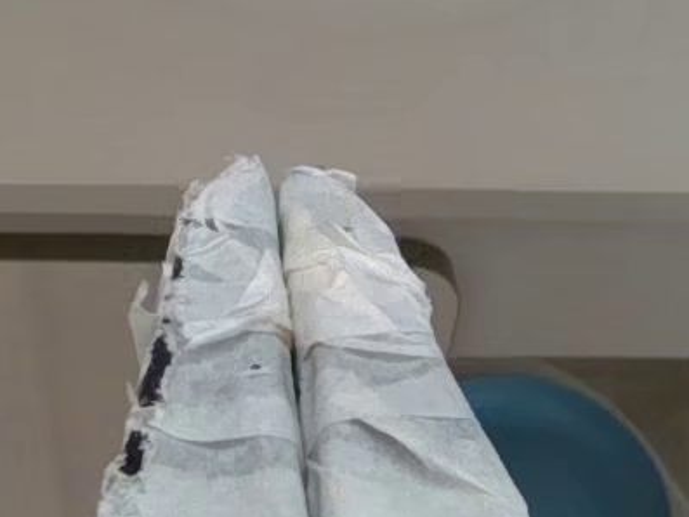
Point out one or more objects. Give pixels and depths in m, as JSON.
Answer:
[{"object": "counter", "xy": [179, 35], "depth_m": 0.462}, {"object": "blue plate", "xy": [578, 486], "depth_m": 0.830}]

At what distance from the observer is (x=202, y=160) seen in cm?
40.6

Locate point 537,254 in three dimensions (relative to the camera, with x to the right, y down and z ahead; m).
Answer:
(0.071, -0.001, 0.438)

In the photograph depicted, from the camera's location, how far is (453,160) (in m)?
0.42

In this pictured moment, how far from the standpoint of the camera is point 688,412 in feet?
2.95

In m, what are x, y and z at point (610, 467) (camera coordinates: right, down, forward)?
(0.187, 0.151, 0.839)

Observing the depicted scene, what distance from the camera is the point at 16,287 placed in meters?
0.41

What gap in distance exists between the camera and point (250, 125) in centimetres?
42.5

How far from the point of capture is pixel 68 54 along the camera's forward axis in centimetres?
44.6

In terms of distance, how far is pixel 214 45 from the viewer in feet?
1.51

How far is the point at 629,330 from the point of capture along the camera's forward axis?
1.566ft
